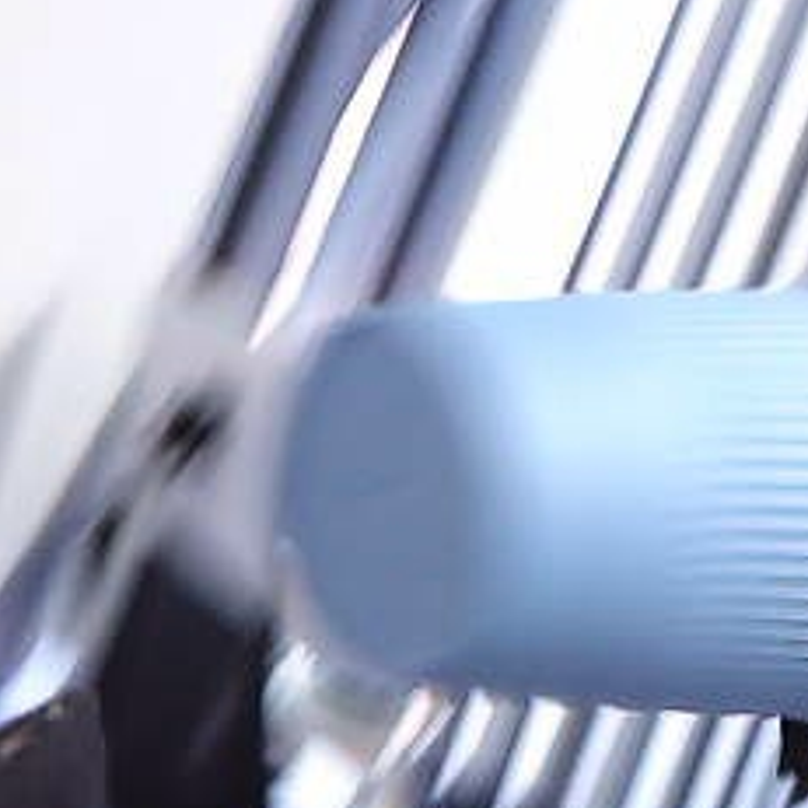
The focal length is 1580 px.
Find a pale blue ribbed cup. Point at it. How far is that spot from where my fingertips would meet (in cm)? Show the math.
Where the fingertips would meet: pixel (634, 736), depth: about 13.3 cm
Pale blue ribbed cup: pixel (729, 498), depth: about 28.6 cm
Forward = object depth - fingertip depth = 28.6 - 13.3 = 15.3 cm
Right of the fingertips: about 1.7 cm
Down from the fingertips: about -1.2 cm
Total distance = sqrt(forward^2 + right^2 + down^2) = sqrt(15.3^2 + 1.7^2 + (-1.2)^2) = 15.4 cm
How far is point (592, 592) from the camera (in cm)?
27.6
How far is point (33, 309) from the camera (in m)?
1.38
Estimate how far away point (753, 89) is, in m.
2.52
